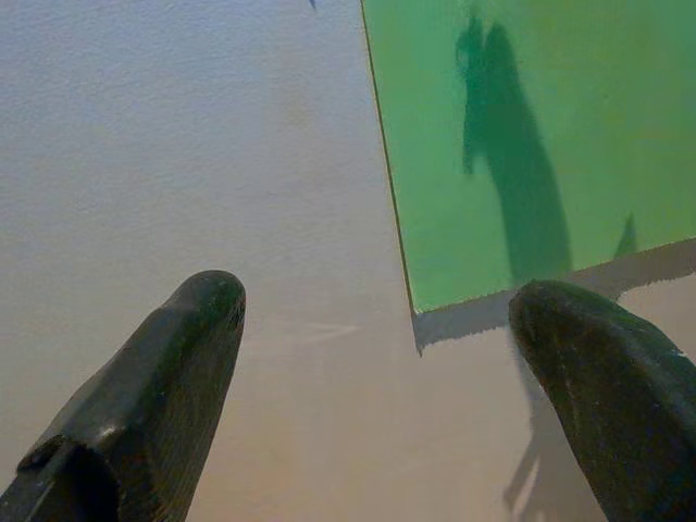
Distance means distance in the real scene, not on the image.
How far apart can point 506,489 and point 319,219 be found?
1.361ft

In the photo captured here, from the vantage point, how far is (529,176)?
28.2 centimetres

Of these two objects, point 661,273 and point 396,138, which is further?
point 661,273

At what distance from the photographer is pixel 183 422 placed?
0.069m

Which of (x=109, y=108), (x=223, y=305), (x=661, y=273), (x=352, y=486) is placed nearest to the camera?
(x=223, y=305)

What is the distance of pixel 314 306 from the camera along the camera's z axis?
32.2cm

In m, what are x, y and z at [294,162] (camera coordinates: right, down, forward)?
(-0.034, -0.058, 0.266)

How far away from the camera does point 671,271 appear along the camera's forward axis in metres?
0.363

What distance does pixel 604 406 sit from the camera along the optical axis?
0.233ft

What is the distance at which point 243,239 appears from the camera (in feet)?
0.941

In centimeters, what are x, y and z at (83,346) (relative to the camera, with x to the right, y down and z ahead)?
(-18.8, 6.1, 30.8)

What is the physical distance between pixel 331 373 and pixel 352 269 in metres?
0.101

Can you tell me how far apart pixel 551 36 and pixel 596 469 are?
243 millimetres

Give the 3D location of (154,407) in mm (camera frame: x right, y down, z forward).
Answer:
(-27, 20, 60)

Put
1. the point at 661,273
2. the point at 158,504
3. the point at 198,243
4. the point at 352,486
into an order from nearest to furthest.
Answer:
1. the point at 158,504
2. the point at 198,243
3. the point at 661,273
4. the point at 352,486

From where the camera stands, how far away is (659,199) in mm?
305

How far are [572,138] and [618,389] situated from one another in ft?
0.813

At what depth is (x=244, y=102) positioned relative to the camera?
0.244 metres

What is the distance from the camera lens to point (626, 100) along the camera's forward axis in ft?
0.879

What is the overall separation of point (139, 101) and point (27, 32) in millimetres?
54

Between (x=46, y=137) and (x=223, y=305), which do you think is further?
(x=46, y=137)

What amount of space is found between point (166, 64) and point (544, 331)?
0.226 meters

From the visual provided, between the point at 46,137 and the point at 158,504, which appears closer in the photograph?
the point at 158,504
